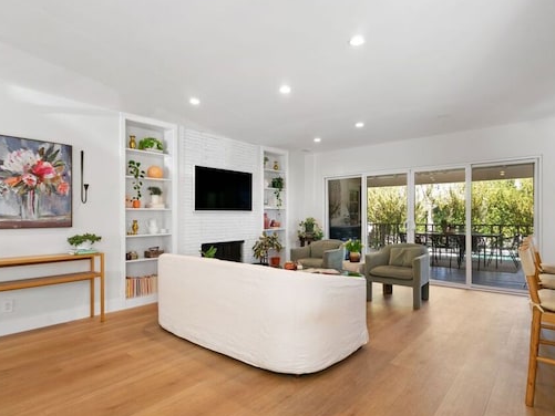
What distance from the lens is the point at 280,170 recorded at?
6.98m

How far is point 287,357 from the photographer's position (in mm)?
2448

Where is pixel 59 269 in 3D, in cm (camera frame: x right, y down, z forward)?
(-252, 71, 394)

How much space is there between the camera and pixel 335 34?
263 centimetres

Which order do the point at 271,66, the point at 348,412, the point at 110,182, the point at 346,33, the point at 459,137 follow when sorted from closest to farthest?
1. the point at 348,412
2. the point at 346,33
3. the point at 271,66
4. the point at 110,182
5. the point at 459,137

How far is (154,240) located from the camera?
5017mm

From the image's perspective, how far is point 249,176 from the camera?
6249mm

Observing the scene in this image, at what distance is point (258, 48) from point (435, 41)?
58.0 inches

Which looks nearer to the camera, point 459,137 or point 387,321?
point 387,321

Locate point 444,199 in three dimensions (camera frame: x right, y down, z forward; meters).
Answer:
(2.92, -0.15, 5.71)

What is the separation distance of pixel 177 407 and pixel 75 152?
3239 millimetres

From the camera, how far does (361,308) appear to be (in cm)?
288

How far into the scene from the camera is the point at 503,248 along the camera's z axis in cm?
526

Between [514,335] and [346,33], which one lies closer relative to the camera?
[346,33]

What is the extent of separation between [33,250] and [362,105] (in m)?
4.22

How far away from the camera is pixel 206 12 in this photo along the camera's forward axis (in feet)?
7.86

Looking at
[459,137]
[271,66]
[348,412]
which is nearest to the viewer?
[348,412]

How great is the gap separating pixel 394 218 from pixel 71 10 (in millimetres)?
5638

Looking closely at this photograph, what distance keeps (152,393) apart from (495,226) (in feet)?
17.6

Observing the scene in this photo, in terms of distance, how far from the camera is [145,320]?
3935 millimetres

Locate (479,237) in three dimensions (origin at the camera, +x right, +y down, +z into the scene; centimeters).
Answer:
(334, 49, 541)

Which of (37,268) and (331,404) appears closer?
(331,404)

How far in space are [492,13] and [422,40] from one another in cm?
50
